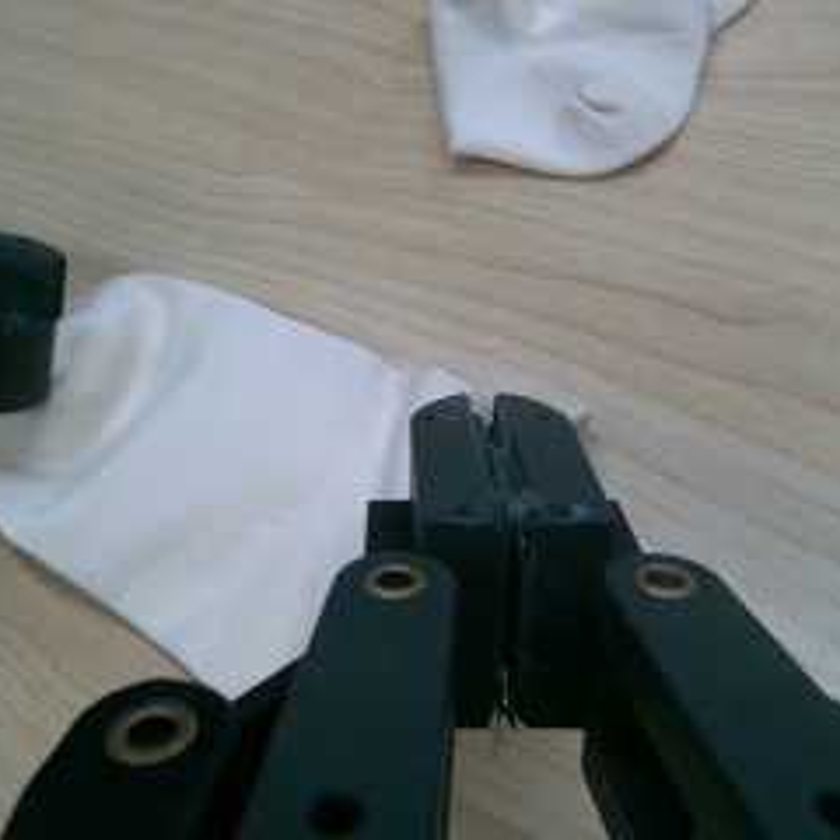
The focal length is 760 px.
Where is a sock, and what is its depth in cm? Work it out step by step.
Position in the image: (568, 75)
Endpoints: (439, 89), (694, 89)
Apparent span = 694 − 439 = 255 px
Actual span ≈ 7.3 cm
Distance = focal length × actual span ÷ apparent span = 760 × 7.3 ÷ 255 = 21.8 cm
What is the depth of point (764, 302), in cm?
16.8
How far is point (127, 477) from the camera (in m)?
0.182
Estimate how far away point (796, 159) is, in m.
0.189
